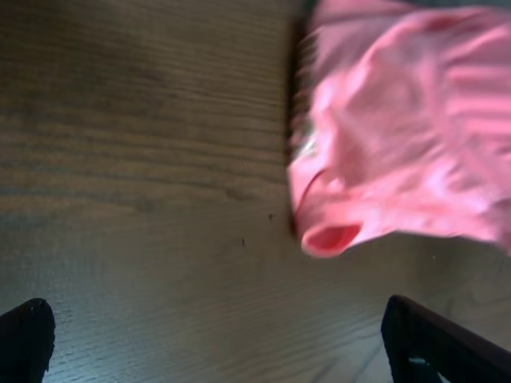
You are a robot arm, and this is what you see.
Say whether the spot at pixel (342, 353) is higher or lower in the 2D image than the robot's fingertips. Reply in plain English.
The spot at pixel (342, 353) is lower in the 2D image.
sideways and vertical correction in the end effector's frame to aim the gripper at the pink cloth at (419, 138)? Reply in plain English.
To line the gripper up with the pink cloth at (419, 138) in its own frame, it should move 19.4 centimeters to the right and 2.3 centimeters down.
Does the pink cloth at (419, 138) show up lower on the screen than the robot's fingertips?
No.
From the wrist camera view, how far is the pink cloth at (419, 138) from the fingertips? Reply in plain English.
The pink cloth at (419, 138) lies roughly 30.8 centimeters from the fingertips.
